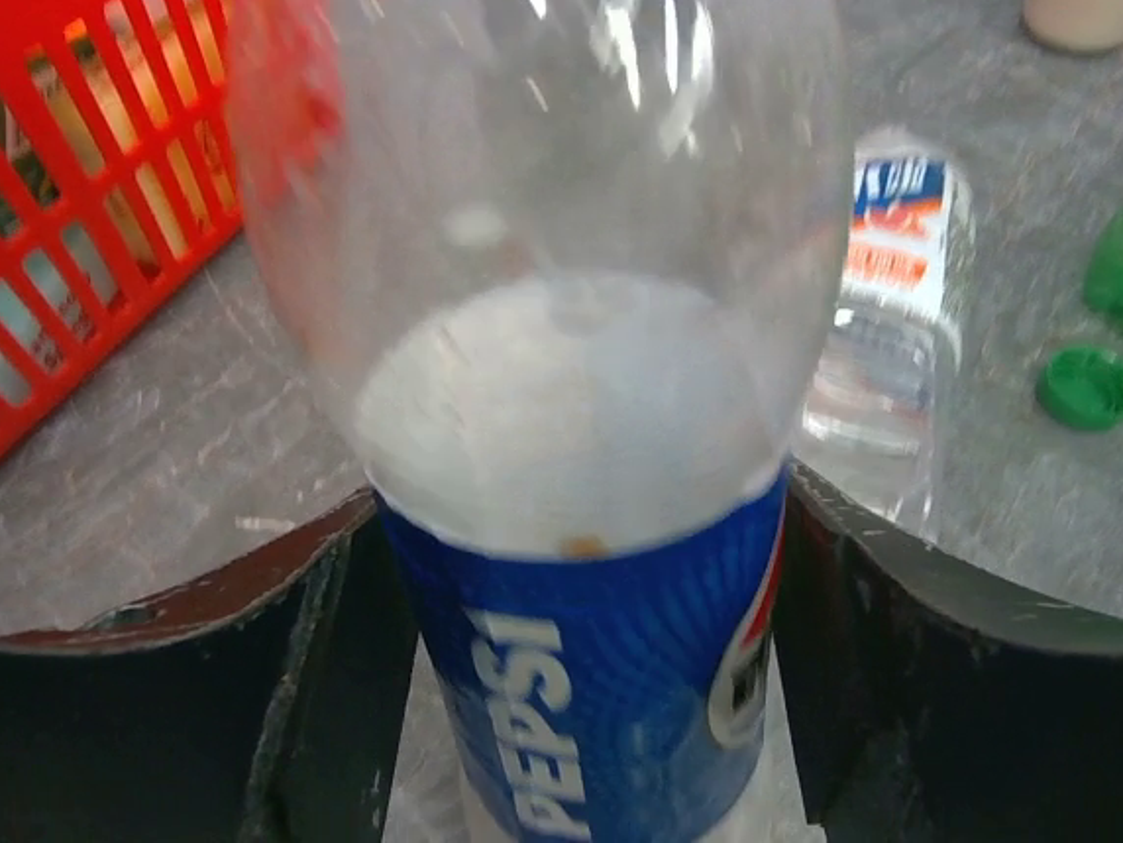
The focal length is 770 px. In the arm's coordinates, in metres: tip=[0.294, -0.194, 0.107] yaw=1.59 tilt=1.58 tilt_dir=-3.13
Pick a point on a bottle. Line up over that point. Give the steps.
Bottle: pixel (882, 386)
Going straight down, the gripper lands at: (610, 654)
Error right in the picture ≈ 0.072 m
Error up in the picture ≈ 0.043 m
Picture right, in the arm's axes = (cos(yaw), sin(yaw)) = (cos(1.59), sin(1.59)) = (-0.019, 1.000)
Picture up, in the arm's axes = (-sin(yaw), cos(yaw)) = (-1.000, -0.019)
Move = error right × picture right + error up × picture up = 0.072 × (-0.019, 1.000) + 0.043 × (-1.000, -0.019) = (-0.044, 0.071) m
New position = tip + move = (0.294, -0.194) + (-0.044, 0.071) = (0.250, -0.123) m
Distance to move = √((-0.044)² + 0.071²) = 0.084 m
Lined up before the move (within 0.02 m)? 0.084 ≥ 0.02, so no
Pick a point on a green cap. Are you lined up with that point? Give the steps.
Green cap: pixel (1088, 386)
Going straight down, the gripper lands at: (610, 654)
Error right in the picture ≈ 0.172 m
Error up in the picture ≈ 0.091 m
Picture right, in the arm's axes = (cos(yaw), sin(yaw)) = (cos(1.59), sin(1.59)) = (-0.019, 1.000)
Picture up, in the arm's axes = (-sin(yaw), cos(yaw)) = (-1.000, -0.019)
Move = error right × picture right + error up × picture up = 0.172 × (-0.019, 1.000) + 0.091 × (-1.000, -0.019) = (-0.094, 0.170) m
New position = tip + move = (0.294, -0.194) + (-0.094, 0.170) = (0.200, -0.024) m
Distance to move = √((-0.094)² + 0.170²) = 0.194 m
Lined up (within 0.02 m)? 0.194 ≥ 0.02, so no
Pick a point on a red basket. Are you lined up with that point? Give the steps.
Red basket: pixel (101, 169)
Going straight down, the gripper lands at: (610, 654)
Error right in the picture ≈ -0.163 m
Error up in the picture ≈ 0.130 m
Picture right, in the arm's axes = (cos(yaw), sin(yaw)) = (cos(1.59), sin(1.59)) = (-0.019, 1.000)
Picture up, in the arm's axes = (-sin(yaw), cos(yaw)) = (-1.000, -0.019)
Move = error right × picture right + error up × picture up = -0.163 × (-0.019, 1.000) + 0.130 × (-1.000, -0.019) = (-0.127, -0.165) m
New position = tip + move = (0.294, -0.194) + (-0.127, -0.165) = (0.167, -0.359) m
Distance to move = √((-0.127)² + (-0.165)²) = 0.208 m
Lined up (within 0.02 m)? 0.208 ≥ 0.02, so no
